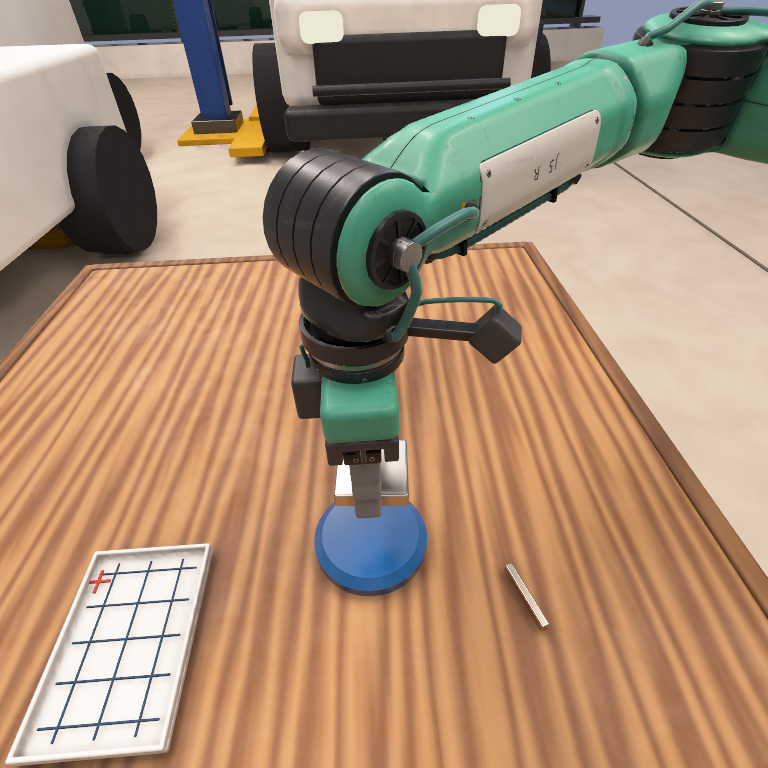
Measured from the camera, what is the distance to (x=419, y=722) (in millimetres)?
354

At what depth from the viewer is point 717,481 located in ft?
5.030

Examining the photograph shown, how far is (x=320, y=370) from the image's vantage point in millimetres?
297

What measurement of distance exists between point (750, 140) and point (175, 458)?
2.131 ft

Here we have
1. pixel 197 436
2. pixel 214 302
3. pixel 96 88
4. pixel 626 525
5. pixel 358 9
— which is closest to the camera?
pixel 626 525

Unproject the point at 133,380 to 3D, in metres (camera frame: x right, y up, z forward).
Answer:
(-0.353, 0.005, 0.665)

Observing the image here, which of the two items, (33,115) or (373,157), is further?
(33,115)

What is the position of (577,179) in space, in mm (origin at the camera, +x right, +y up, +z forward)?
(154, 163, 376)

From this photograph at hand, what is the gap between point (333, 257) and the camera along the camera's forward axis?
0.224 meters

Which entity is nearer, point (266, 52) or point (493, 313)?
point (493, 313)

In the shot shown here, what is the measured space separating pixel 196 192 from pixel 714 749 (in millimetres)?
4174

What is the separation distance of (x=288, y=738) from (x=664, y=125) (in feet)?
1.887

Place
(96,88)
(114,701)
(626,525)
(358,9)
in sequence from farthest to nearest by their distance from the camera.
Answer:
(358,9), (96,88), (626,525), (114,701)

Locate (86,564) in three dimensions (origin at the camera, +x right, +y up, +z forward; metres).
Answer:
(-0.288, -0.175, 0.457)

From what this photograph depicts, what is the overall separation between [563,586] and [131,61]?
10.298 meters

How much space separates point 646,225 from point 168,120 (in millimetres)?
5394

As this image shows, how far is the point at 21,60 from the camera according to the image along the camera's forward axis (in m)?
2.218

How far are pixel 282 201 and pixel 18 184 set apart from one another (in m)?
2.554

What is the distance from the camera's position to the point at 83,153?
2.435 metres

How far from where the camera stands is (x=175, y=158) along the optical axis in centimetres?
442.2

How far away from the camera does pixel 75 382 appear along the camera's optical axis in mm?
664

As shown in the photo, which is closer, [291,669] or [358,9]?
[291,669]

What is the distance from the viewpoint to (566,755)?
33.7cm
